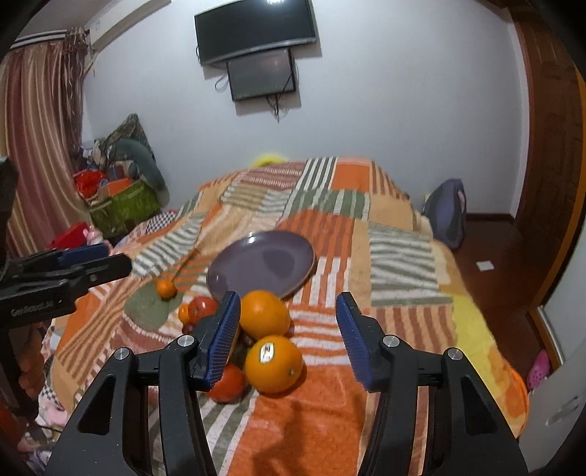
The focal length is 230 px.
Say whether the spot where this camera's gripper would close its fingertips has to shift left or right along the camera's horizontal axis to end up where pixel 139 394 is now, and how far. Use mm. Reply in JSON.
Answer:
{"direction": "left", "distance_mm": 50}

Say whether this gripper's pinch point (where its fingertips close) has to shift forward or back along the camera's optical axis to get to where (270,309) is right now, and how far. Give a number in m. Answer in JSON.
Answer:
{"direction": "forward", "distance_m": 0.122}

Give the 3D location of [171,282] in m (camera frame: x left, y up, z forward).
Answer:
(0.215, -0.074, 0.379)

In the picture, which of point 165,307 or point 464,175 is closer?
point 165,307

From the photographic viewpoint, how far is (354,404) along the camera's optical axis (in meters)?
0.18

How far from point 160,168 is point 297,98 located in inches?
44.97

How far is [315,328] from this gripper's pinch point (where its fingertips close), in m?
0.17

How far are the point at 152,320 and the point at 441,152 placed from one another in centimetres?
169.5

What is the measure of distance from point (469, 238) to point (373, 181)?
4.050 feet

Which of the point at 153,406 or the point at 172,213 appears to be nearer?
the point at 153,406

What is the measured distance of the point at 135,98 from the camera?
1180mm

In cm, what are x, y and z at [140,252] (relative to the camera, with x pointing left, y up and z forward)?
(35.2, -2.2, 46.4)

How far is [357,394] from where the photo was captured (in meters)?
0.19

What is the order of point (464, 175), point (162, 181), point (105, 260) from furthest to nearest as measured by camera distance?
point (162, 181) > point (464, 175) > point (105, 260)

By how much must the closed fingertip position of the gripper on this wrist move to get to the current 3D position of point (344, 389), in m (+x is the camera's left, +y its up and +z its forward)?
(-0.059, -0.115, 0.064)

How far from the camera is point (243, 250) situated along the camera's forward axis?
1.434 feet

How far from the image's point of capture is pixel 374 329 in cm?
8.0

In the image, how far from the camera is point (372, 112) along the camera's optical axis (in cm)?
113.3

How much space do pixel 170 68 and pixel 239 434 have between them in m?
1.83

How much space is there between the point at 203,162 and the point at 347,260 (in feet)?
4.67

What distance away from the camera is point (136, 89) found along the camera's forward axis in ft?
3.73

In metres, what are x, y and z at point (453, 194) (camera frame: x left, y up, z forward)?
(-1.018, 0.293, 1.091)

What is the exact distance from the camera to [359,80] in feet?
3.39

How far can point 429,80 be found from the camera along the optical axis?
918 mm

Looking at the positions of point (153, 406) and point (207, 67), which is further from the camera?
point (207, 67)

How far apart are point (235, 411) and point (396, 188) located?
68.8 centimetres

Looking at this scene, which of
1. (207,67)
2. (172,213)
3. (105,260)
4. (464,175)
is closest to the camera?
(105,260)
